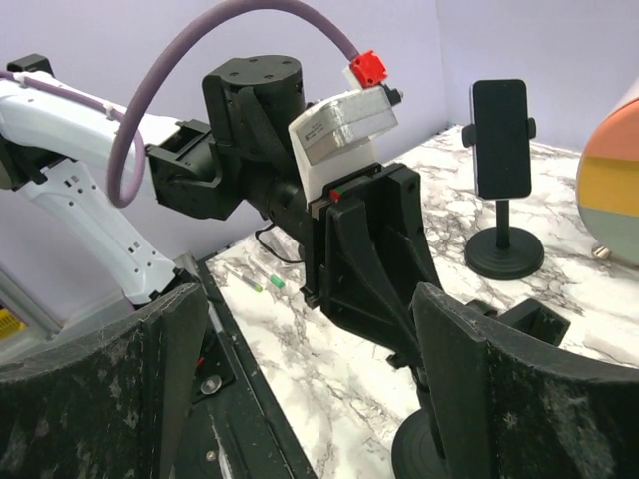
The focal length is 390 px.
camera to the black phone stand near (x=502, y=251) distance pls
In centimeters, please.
58.6
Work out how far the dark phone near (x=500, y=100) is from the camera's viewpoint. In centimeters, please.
46.9
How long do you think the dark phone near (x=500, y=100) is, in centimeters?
14.3
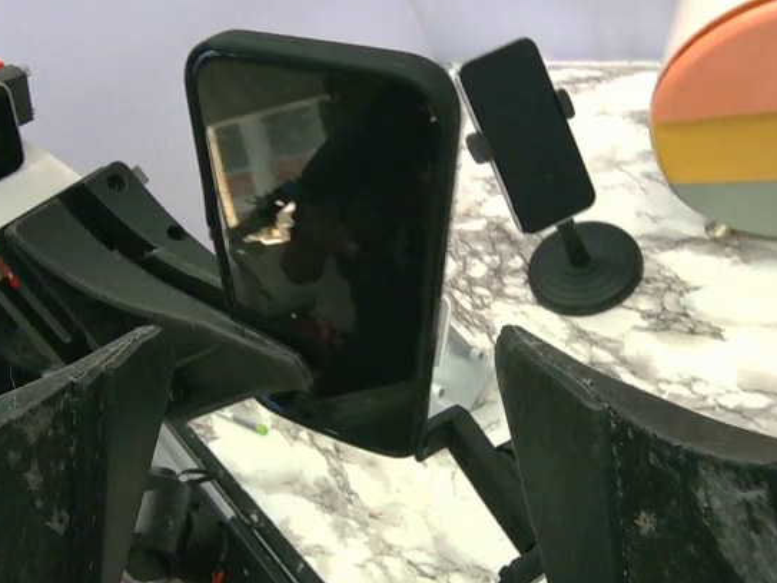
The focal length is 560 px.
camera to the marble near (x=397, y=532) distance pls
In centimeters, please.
51.9
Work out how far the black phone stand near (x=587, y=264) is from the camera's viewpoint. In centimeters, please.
56.5
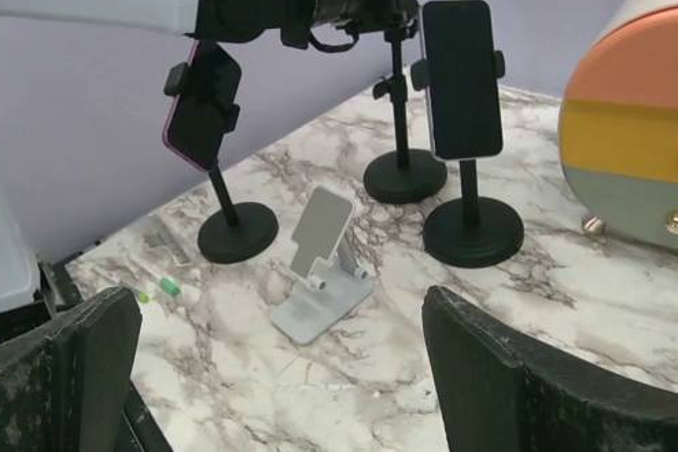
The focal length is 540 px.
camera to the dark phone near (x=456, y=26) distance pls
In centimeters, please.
48.7
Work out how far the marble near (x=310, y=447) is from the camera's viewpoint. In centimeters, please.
47.3
